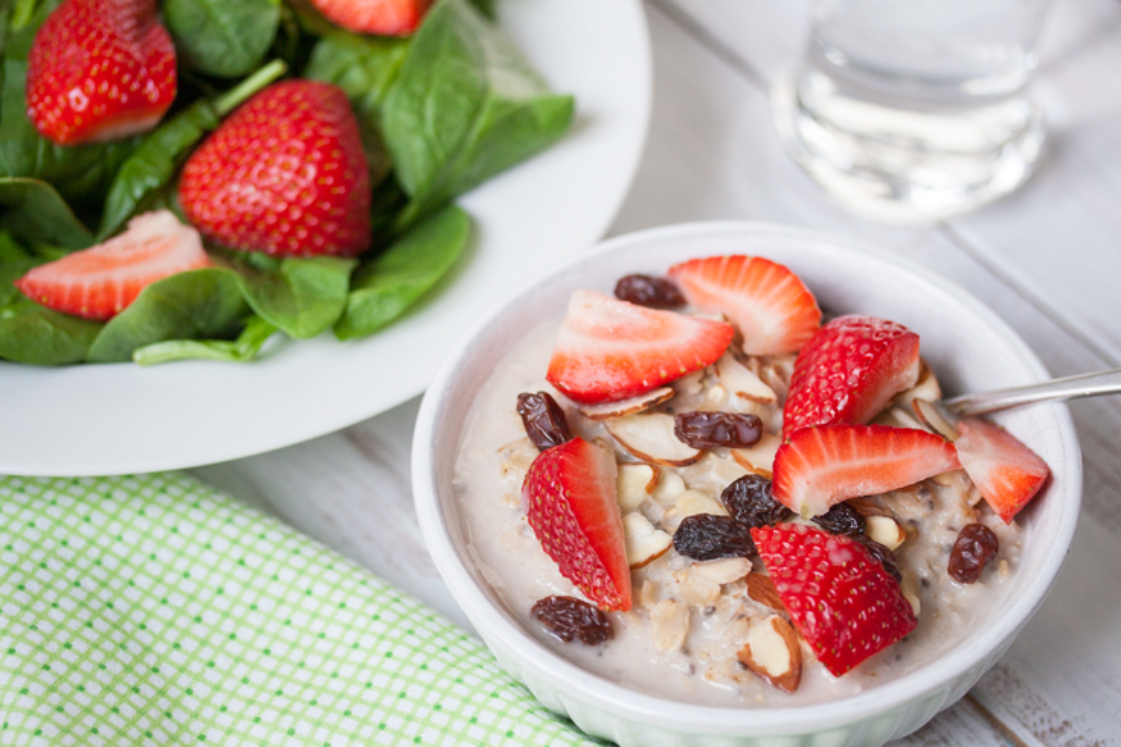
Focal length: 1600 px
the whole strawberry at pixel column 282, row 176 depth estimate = 34.6 centimetres.
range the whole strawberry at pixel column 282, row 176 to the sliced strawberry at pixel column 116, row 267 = 4.0 centimetres.
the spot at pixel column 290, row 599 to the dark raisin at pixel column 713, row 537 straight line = 8.6 centimetres.
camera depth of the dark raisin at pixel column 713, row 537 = 26.2 centimetres.
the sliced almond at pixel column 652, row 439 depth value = 27.9 centimetres.
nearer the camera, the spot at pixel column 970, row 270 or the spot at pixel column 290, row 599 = The spot at pixel column 290, row 599.
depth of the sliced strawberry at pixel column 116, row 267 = 34.1 centimetres.
